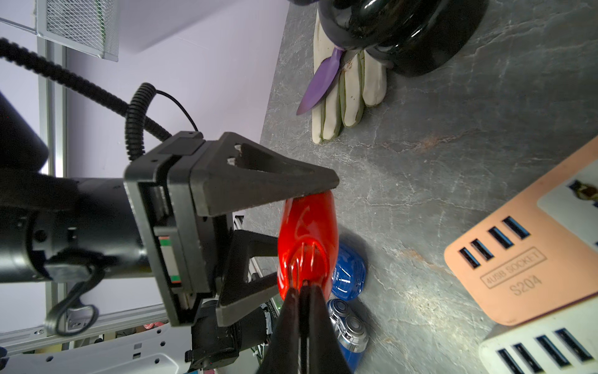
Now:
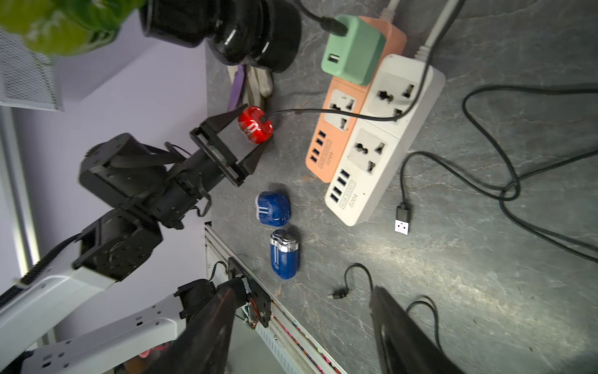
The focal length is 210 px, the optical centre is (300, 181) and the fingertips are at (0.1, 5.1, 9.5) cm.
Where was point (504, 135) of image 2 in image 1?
out of view
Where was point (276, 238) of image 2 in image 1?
[335, 317]
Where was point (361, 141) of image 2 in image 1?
out of view
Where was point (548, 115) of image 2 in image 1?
out of view
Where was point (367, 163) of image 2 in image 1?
out of view
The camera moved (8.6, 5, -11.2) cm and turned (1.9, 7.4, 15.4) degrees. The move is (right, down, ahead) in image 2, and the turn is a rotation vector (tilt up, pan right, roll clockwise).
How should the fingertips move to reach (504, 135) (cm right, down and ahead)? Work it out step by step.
Match in image 1: out of view, so can't triangulate
Depth by eye ~ 15.6 cm
Right of the camera ~ 15.2 cm
Down from the camera ~ -3.2 cm
From the fingertips = (right, down, depth) - fingertips = (15.2, -3.2, 15.6) - (0.1, 5.1, 9.5) = (15.1, -8.3, 6.1) cm
Between the fingers? no
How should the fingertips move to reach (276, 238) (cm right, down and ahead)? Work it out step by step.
Match in image 1: (335, 317)
Lens distortion: small
With the camera's turn undone = (335, 317) rotated by (-1.9, -7.4, -15.4) degrees = (344, 313)
Disparity in y = 313 - 238 = 75 px
Pixels from centre = 313 - 181 = 132 px
Depth = (focal length * move down - pixels from centre * move ahead) / disparity = (210 * 5 - 132 * (-11.2)) / 75 = (1050 - (-1478.4)) / 75 = 2528.4 / 75 = 33.7 cm
Right of the camera ~ -3.8 cm
Down from the camera ~ 8.5 cm
From the fingertips = (right, down, depth) - fingertips = (-3.8, 8.5, 33.7) - (0.1, 5.1, 9.5) = (-3.9, 3.4, 24.2) cm
Between the fingers? no
